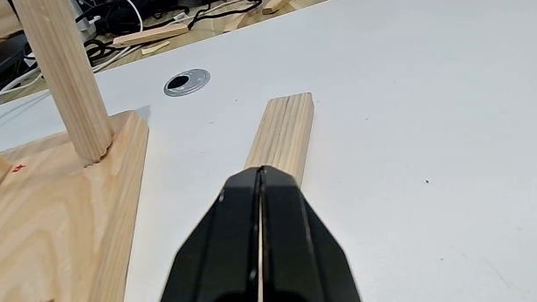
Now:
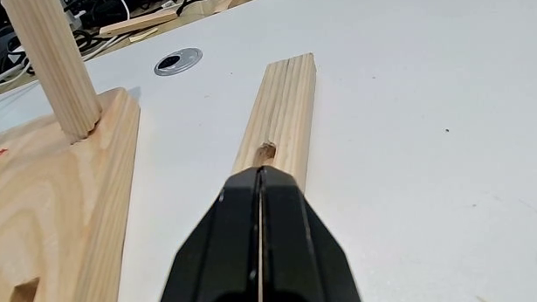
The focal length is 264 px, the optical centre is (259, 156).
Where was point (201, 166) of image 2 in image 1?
[201, 194]
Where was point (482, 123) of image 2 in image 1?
[460, 176]
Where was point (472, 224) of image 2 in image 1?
[438, 277]
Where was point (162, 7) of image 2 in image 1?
[175, 19]
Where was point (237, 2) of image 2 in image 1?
[246, 21]
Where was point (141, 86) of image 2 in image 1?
[151, 105]
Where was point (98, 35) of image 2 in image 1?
[111, 44]
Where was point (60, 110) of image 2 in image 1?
[76, 137]
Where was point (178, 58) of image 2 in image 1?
[187, 78]
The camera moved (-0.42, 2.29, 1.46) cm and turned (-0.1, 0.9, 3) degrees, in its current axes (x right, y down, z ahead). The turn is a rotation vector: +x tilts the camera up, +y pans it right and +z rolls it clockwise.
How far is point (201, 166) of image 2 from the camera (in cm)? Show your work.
Match in image 1: (201, 194)
Lens distortion: small
With the camera's turn undone = (201, 194) rotated by (0.1, -0.9, -3) degrees = (199, 197)
Shift in y = 197 - 166 = 31 px
Pixels from centre = 197 - 156 = 41 px
Depth = (focal length · move down - pixels from centre · move ahead) / shift = (264 · 2.29 - 41 · 1.46) / 31 = (604.56 - 59.86) / 31 = 544.7 / 31 = 17.6 cm
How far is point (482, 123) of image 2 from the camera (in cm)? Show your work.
Match in image 1: (460, 176)
Lens distortion: small
With the camera's turn undone = (460, 176) rotated by (0.1, -0.9, -3) degrees = (454, 165)
Shift in y = 165 - 123 = 42 px
Pixels from centre = 165 - 156 = 9 px
Depth = (focal length · move down - pixels from centre · move ahead) / shift = (264 · 2.29 - 9 · 1.46) / 42 = (604.56 - 13.14) / 42 = 591.42 / 42 = 14.1 cm
